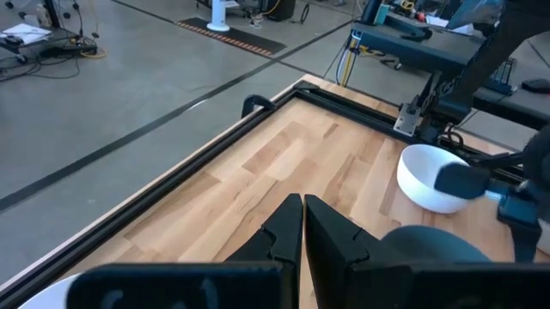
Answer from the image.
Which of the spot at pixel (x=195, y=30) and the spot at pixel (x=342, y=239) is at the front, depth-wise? the spot at pixel (x=342, y=239)
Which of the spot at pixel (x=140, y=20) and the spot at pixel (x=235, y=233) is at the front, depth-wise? the spot at pixel (x=235, y=233)
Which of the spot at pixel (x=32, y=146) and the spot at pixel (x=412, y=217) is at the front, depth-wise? the spot at pixel (x=412, y=217)
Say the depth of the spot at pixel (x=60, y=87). 2.2 meters
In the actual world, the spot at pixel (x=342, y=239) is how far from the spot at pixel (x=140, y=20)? 4.3 meters
